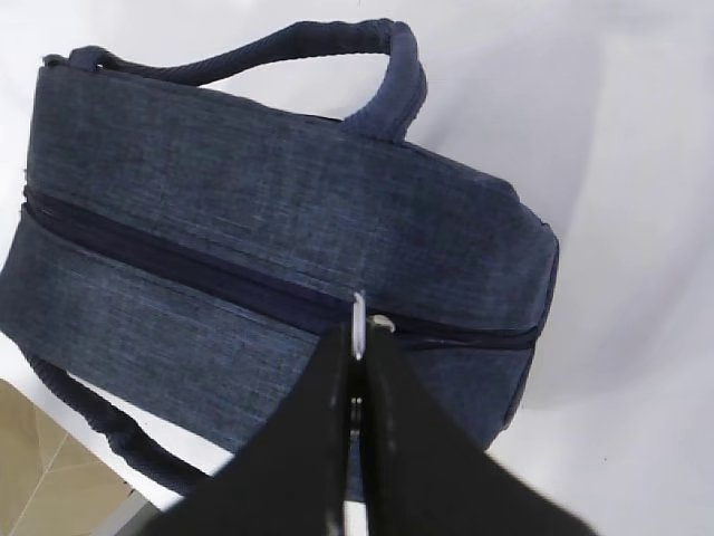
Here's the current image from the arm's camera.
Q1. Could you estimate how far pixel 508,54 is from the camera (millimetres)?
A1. 361 mm

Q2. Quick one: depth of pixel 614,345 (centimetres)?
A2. 33.4 cm

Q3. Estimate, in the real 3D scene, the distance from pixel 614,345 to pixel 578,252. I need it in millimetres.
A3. 59 mm

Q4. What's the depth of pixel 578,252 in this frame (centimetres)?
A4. 34.2 cm

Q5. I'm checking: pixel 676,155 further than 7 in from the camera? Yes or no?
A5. yes

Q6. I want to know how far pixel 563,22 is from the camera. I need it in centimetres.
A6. 35.5 cm

